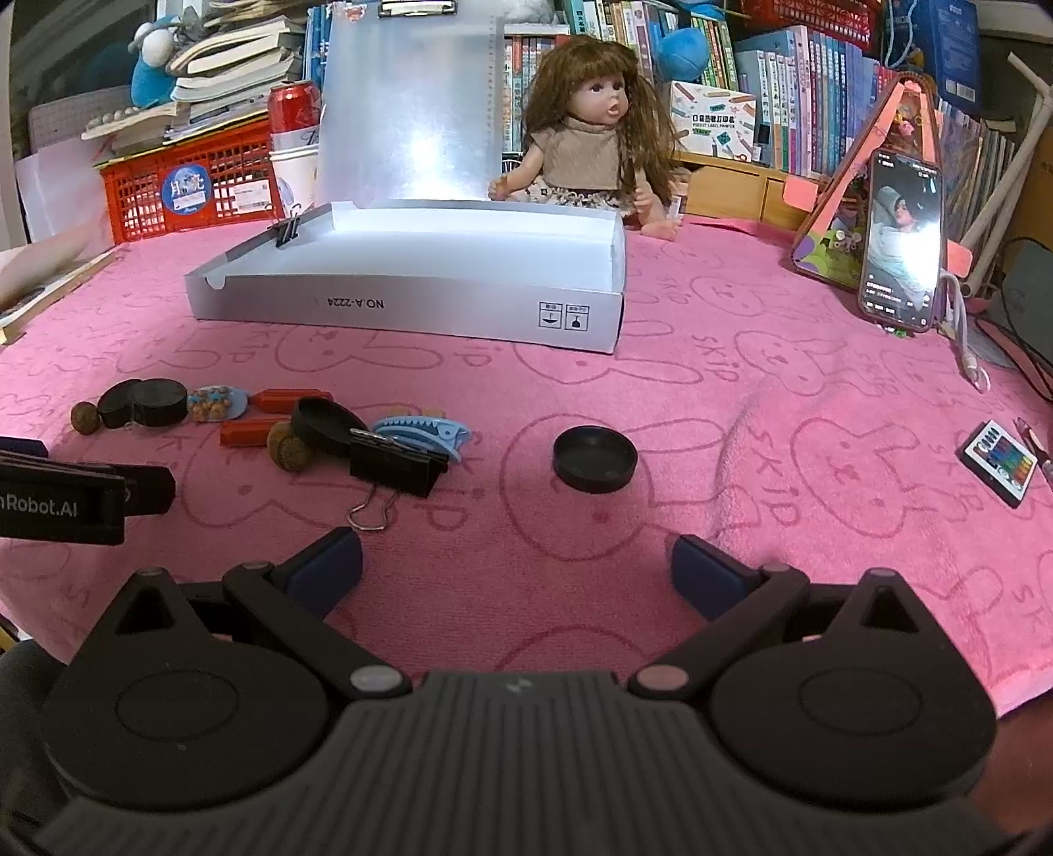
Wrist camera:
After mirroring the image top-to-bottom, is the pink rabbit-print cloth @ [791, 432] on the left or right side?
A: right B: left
A
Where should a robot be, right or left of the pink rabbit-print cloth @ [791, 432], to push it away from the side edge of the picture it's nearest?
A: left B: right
B
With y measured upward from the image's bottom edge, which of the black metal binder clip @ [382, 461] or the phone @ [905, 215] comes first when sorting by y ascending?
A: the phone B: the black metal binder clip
B
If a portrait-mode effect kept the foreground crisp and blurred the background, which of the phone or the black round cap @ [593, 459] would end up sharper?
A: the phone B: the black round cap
B
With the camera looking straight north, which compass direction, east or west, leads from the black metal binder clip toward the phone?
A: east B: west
A
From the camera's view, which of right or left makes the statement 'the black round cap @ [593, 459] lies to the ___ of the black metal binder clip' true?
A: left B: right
B
